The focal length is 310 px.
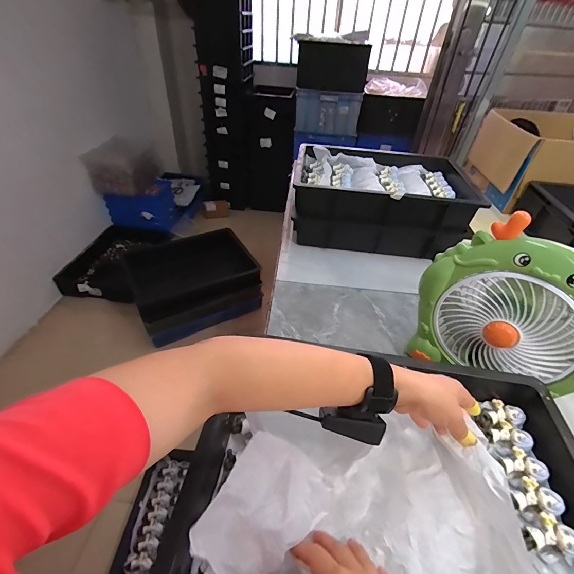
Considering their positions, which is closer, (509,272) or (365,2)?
(509,272)

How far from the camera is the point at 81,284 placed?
2.431 m

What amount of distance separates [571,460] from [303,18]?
9.093 ft

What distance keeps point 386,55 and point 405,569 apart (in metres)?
2.866

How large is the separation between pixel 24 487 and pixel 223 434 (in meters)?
0.256

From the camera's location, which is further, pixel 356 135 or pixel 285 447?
pixel 356 135

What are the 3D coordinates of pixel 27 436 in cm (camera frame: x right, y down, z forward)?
(-15.7, 9.0, 18.7)

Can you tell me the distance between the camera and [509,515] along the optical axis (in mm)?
319

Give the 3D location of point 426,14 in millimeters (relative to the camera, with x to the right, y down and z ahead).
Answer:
(908, -1773, 2007)

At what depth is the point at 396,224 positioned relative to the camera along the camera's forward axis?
0.732m

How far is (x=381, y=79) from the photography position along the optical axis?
2216mm

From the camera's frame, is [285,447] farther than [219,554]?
Yes

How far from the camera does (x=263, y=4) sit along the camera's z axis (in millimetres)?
2173

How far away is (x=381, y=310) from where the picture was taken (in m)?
0.649

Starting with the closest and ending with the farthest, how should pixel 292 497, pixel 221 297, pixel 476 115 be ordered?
1. pixel 292 497
2. pixel 476 115
3. pixel 221 297

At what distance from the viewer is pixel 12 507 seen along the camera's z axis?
6.89 inches

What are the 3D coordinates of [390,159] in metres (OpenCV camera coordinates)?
(0.311, -0.386, 0.932)

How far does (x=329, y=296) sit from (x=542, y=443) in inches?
16.18

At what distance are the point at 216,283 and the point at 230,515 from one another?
145.9 centimetres

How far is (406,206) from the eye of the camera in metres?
0.694

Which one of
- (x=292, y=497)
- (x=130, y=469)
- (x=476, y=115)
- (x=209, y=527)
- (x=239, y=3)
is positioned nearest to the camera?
(x=130, y=469)

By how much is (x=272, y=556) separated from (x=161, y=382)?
0.190m

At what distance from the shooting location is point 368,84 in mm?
2093
